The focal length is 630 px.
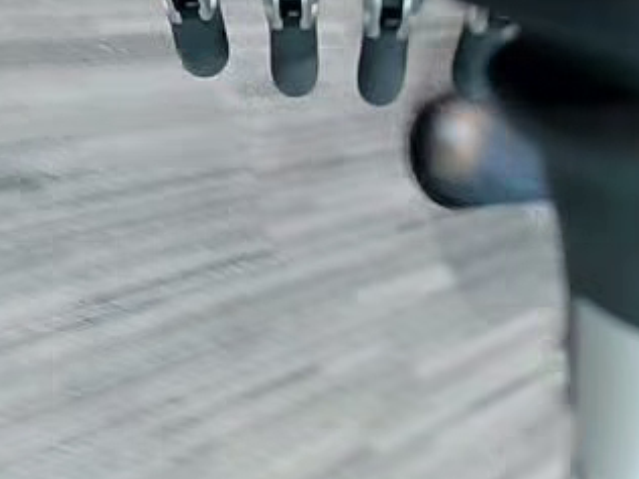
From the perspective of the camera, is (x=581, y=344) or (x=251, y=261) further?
(x=251, y=261)

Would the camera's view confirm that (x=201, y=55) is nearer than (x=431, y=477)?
Yes

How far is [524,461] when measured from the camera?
86.3 cm

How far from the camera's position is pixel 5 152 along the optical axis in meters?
0.582

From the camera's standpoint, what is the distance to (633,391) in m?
0.072

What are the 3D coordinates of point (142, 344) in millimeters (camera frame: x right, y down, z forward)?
(-164, 97, 634)

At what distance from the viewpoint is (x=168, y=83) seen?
646 millimetres

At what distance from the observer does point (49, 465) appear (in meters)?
0.596

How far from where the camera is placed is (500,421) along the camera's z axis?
84.5 centimetres

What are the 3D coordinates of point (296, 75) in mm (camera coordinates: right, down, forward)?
(-8, -59, 225)

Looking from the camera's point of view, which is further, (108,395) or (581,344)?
(108,395)

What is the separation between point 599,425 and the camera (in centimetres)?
7.8

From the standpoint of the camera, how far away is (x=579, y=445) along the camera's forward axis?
0.273ft

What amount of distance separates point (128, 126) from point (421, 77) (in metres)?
0.368

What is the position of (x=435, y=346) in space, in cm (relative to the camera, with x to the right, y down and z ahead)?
(14.7, 13.4, 79.6)

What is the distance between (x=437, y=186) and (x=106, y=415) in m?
0.440

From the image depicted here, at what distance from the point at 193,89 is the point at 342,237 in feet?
0.761

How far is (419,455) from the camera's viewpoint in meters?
0.782

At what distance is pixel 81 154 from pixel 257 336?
0.820 ft

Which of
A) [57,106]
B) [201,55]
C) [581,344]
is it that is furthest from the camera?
[57,106]

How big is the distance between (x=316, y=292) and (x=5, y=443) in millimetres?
312

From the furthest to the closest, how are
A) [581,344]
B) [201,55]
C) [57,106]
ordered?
[57,106], [201,55], [581,344]

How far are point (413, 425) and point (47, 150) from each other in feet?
1.652
